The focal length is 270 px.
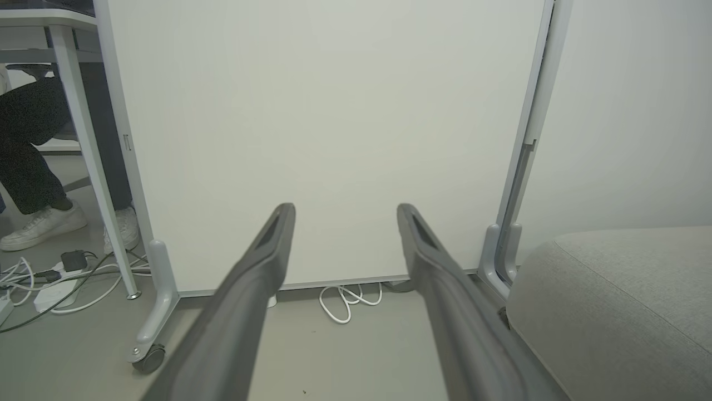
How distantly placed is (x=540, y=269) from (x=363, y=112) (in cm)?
53.3

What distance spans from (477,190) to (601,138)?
424mm

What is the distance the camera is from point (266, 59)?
599 mm

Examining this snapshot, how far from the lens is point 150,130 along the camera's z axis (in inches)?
24.10

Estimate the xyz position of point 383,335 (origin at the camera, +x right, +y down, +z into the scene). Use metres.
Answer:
(0.076, 0.395, 0.748)

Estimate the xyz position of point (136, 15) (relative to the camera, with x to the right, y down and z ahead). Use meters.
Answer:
(-0.451, -0.361, 0.531)

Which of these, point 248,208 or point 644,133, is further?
point 644,133

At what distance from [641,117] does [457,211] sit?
65.1 cm

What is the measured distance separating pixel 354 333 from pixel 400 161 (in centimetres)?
49.2

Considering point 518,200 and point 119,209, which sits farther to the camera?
point 119,209

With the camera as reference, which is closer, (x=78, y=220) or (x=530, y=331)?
(x=530, y=331)

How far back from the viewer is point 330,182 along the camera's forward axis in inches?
28.57

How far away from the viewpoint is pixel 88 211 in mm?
1408

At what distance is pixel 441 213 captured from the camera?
0.816 m

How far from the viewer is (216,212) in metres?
0.704

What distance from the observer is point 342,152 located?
0.702m

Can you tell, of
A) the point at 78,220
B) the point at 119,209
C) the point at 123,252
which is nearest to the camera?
the point at 123,252

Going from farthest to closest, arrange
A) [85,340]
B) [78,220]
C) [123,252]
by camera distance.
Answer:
[78,220]
[123,252]
[85,340]

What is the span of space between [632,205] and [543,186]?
418 millimetres

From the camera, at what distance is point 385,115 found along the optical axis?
68.5 cm

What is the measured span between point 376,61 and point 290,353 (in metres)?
0.752

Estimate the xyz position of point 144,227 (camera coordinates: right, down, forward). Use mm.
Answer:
(-545, 92, 688)

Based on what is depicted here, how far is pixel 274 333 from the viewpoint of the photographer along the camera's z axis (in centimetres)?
74.2
